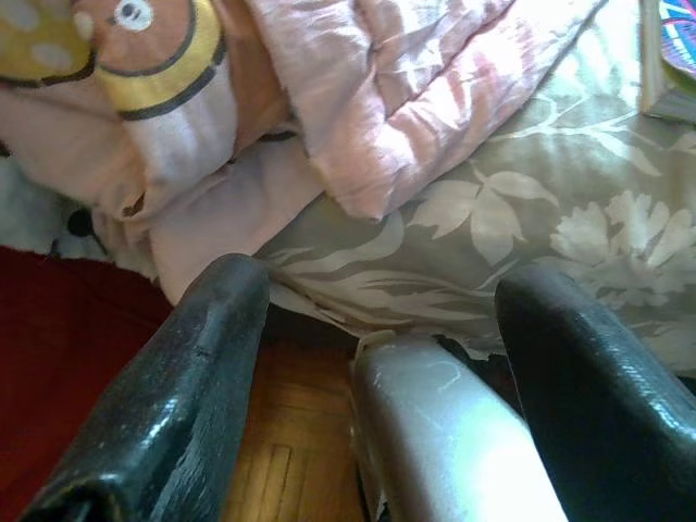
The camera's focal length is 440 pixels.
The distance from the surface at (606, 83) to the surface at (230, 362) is 290 mm.
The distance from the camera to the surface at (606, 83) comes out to 265 mm.
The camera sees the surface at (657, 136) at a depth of 258 mm.
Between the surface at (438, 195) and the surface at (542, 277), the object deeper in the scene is the surface at (438, 195).
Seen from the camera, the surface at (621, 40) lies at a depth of 275 mm.
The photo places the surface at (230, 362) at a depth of 71 mm.
